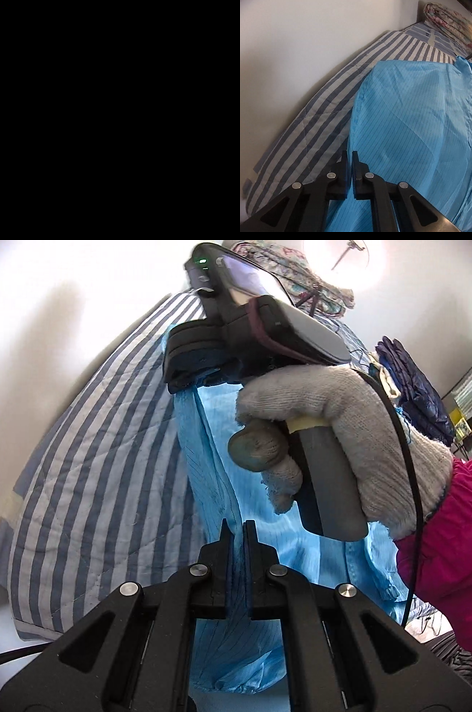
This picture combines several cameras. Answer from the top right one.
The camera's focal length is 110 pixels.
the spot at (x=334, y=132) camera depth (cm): 15
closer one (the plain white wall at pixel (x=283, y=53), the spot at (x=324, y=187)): spot at (x=324, y=187)
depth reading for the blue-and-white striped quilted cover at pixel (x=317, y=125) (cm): 16
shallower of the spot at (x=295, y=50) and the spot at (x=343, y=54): spot at (x=295, y=50)
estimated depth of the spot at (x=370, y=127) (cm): 15
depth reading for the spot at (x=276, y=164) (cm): 13
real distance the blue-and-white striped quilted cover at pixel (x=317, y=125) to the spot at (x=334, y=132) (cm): 3
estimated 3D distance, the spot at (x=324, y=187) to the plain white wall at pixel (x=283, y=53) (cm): 19
